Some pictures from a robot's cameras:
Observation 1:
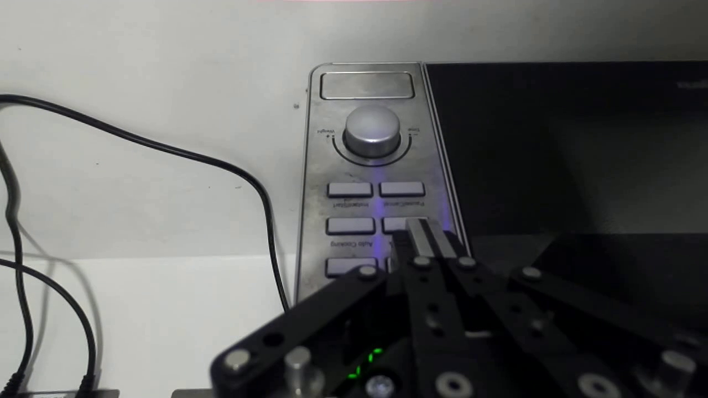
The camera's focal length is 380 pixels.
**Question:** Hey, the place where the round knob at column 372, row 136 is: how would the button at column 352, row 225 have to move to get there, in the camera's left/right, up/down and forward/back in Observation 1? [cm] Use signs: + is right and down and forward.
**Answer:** 1.1, -4.7, 2.3

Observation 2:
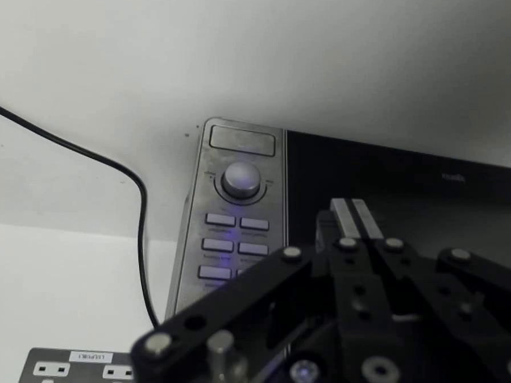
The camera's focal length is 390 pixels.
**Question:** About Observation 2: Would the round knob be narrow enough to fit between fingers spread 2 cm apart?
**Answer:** No.

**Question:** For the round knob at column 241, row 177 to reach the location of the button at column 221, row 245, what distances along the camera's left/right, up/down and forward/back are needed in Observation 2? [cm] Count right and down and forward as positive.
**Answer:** -1.2, 5.1, -2.9

